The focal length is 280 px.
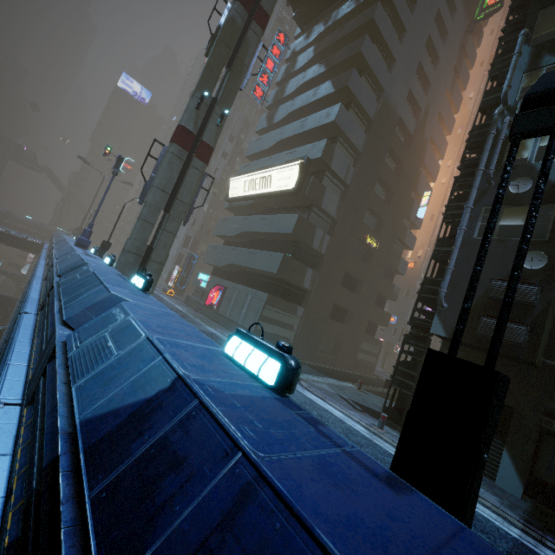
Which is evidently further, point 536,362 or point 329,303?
point 329,303

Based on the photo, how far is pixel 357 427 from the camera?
378 inches

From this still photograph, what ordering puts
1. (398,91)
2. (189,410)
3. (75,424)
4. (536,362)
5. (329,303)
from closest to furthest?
(189,410)
(75,424)
(536,362)
(329,303)
(398,91)

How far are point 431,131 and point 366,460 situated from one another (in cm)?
3536

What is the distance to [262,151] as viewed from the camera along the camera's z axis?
88.7 feet

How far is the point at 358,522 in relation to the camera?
1.42 m

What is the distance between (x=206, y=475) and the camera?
65.6 inches

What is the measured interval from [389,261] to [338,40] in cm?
2010

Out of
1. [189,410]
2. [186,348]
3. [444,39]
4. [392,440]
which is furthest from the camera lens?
[444,39]

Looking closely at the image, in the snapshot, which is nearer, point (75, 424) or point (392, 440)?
point (75, 424)

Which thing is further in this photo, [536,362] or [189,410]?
[536,362]

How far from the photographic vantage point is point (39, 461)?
2.78 m

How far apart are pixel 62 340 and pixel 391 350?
1716 inches

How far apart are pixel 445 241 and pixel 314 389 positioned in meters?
8.99

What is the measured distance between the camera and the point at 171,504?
160cm

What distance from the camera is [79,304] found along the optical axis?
568 cm

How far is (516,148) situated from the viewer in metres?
3.05

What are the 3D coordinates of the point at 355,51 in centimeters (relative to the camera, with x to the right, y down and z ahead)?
(601, -1729, 2123)

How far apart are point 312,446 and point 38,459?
2.83m

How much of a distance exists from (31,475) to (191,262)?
3311cm

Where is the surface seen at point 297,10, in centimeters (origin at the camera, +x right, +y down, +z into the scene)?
(184, -2410, 2508)

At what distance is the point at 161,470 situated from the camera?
1804mm

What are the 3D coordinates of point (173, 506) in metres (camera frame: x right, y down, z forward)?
(-0.59, 1.30, 1.58)
